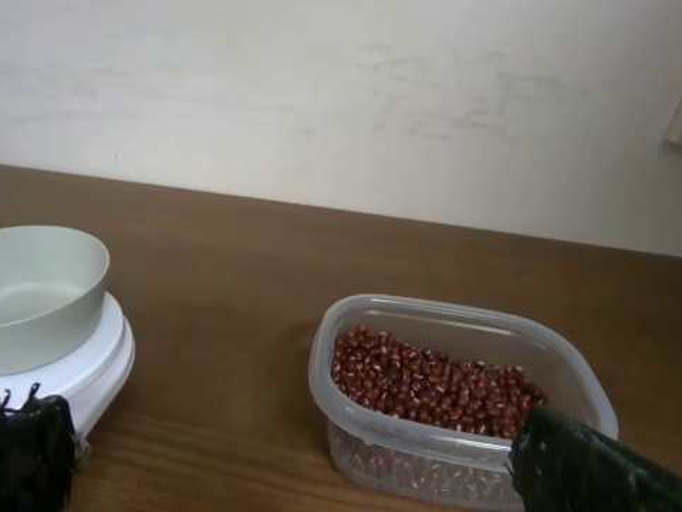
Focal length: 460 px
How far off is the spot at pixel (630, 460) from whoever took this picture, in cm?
Roughly 7.1 centimetres.
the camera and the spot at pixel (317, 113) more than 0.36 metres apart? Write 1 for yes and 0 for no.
1
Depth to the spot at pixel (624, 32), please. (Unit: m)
The camera is 0.519 metres from the spot at pixel (624, 32).
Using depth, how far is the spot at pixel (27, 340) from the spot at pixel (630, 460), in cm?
roughly 27.7 centimetres
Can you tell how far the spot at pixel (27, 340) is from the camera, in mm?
It's about 242 millimetres away.
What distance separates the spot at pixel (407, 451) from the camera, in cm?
That's 22.6 centimetres.
